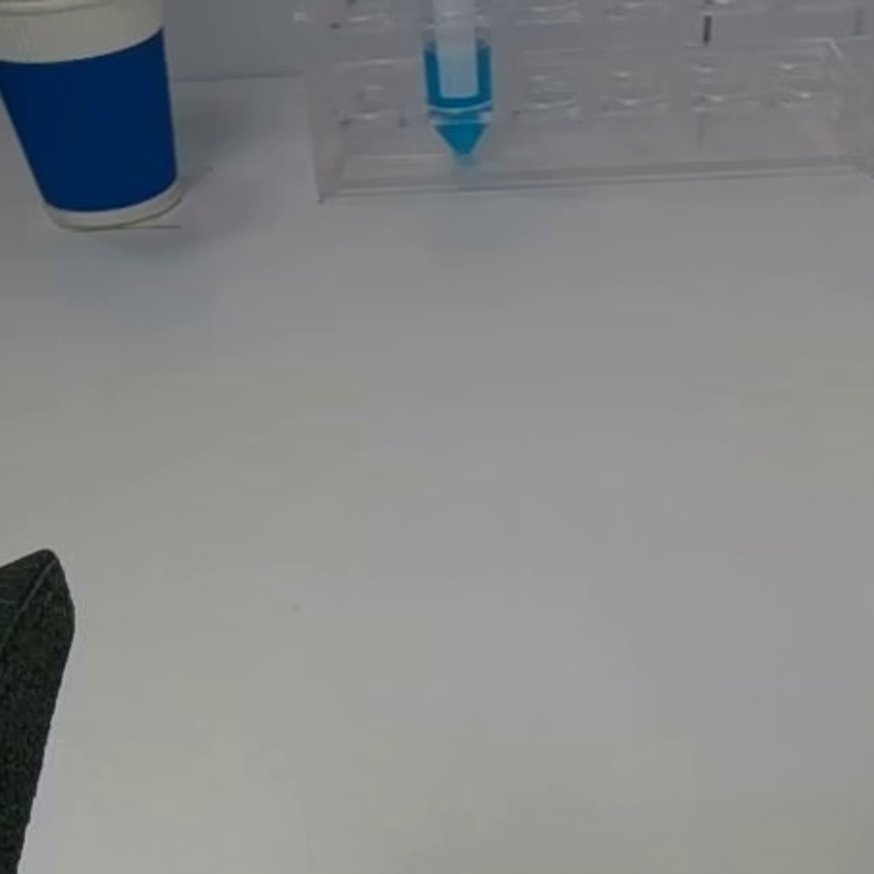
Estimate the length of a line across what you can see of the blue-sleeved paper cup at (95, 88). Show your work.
True size ≈ 6.4 cm
Edge pixels: (7, 109), (166, 72)
Apparent size = √((166 − 7)² + (109 − 72)²) = 163 px
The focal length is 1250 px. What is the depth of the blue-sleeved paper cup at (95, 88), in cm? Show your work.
Distance = focal length × true size / apparent size = 1250 × 6.4 / 163 = 49.1 cm
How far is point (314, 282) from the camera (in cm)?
47.3
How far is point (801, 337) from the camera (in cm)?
42.2
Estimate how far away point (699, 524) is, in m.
0.346
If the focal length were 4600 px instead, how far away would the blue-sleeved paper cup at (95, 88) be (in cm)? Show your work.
Distance = focal length × true size / apparent size = 4600 × 6.4 / 163 = 180.6 cm
